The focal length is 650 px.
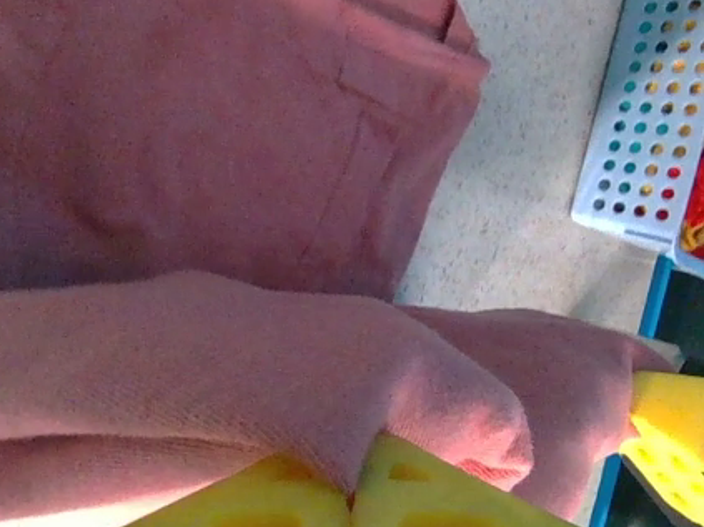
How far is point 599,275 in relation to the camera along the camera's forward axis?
1.819 ft

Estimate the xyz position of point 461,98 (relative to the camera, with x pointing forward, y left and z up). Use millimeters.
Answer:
(346, -59, 89)

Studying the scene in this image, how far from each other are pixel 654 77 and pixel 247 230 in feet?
1.08

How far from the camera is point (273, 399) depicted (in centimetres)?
8.8

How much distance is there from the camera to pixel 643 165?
44.9 centimetres

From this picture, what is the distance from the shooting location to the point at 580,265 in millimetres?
522

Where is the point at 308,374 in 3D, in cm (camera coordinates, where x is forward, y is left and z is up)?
(9.2, 0.6, -1.6)

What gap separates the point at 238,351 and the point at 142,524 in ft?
0.11

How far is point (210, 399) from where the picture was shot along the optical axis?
0.09 metres

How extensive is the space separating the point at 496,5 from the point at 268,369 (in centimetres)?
33.9

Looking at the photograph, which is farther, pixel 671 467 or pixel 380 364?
pixel 671 467

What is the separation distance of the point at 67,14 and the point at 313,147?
11.8 centimetres

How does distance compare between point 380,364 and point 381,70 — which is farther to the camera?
point 381,70

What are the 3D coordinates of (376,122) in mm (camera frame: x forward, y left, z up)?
(314, -12, 69)

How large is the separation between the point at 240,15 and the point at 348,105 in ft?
0.22

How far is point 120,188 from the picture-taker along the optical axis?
23.5cm

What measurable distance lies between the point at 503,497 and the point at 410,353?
0.096ft

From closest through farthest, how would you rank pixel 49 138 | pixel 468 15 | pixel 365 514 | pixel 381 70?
pixel 365 514, pixel 49 138, pixel 381 70, pixel 468 15

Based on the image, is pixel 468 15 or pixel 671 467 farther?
pixel 468 15

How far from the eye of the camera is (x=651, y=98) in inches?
17.71

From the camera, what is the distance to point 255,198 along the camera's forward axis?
0.28 metres

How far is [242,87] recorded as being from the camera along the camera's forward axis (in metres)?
0.26

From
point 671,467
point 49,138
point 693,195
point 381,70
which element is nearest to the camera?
point 49,138
